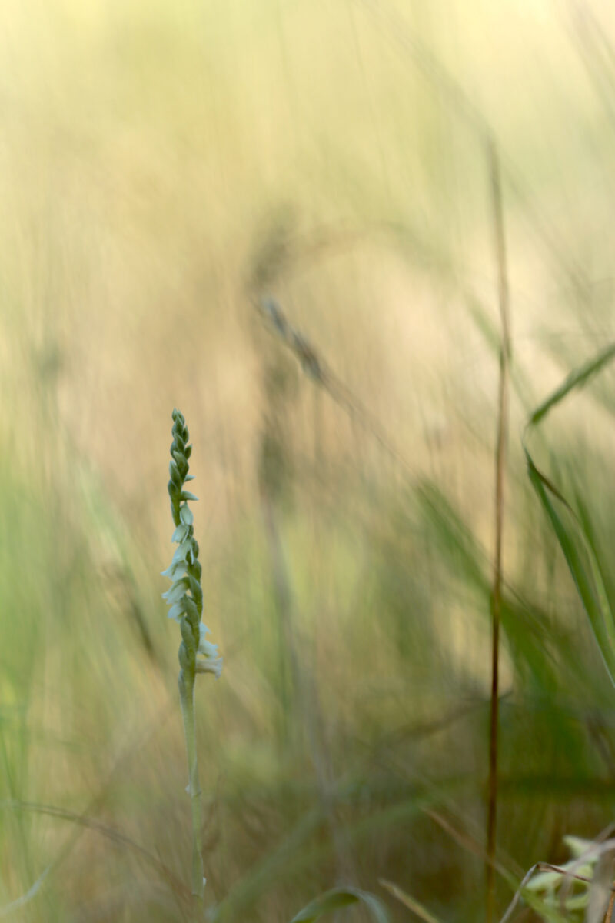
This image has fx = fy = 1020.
Compute the depth of the green stem located at (194, 777) in camera coordinates. Reply in plain English.
Answer: 26 centimeters, roughly.
